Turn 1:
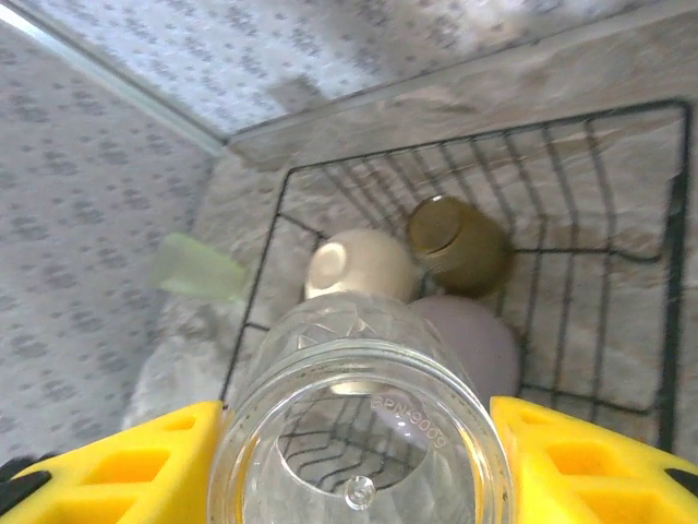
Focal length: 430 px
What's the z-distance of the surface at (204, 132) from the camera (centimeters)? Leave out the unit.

85.4

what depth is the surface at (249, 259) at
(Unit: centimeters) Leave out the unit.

64.7

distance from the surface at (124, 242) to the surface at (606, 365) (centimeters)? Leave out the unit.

76.0

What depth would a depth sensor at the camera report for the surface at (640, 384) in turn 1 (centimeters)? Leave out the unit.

29.1

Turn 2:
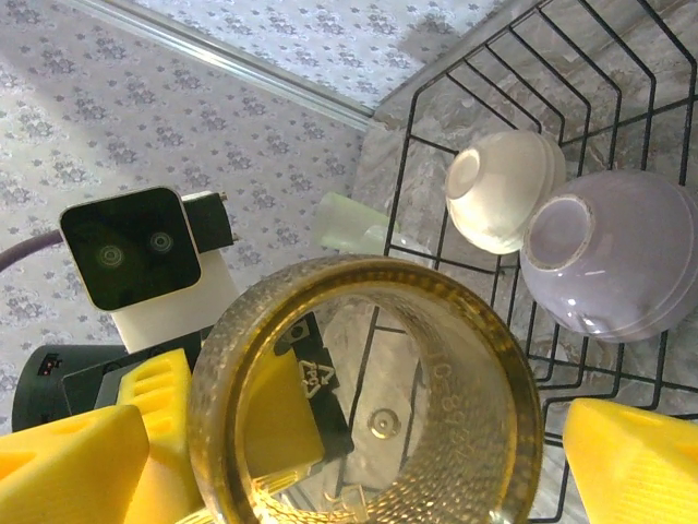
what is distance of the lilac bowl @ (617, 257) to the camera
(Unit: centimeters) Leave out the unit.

23.7

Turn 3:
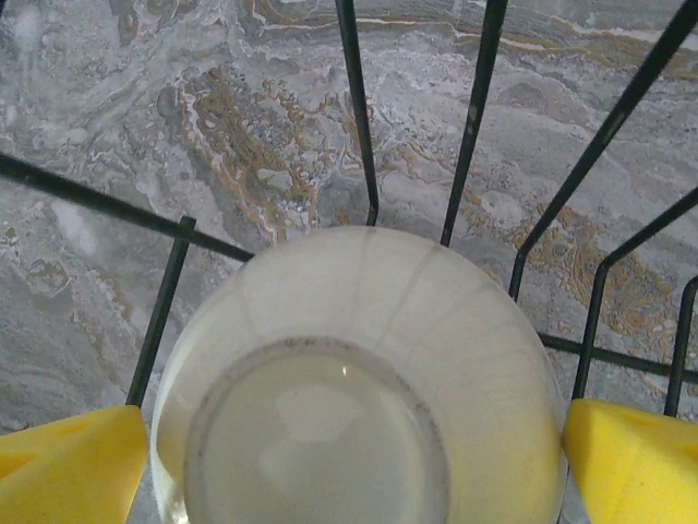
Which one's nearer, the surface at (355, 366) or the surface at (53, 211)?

surface at (355, 366)

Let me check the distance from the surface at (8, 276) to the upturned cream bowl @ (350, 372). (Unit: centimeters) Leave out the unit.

20.0

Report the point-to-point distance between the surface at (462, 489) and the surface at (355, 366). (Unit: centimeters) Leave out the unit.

2.8

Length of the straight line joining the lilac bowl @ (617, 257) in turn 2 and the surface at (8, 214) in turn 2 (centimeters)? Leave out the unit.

81.7

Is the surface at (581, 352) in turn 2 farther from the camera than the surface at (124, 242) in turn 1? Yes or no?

No

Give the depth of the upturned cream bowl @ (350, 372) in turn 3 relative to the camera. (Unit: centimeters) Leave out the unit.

7.4

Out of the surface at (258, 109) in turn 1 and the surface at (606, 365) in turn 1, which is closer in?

surface at (606, 365) in turn 1

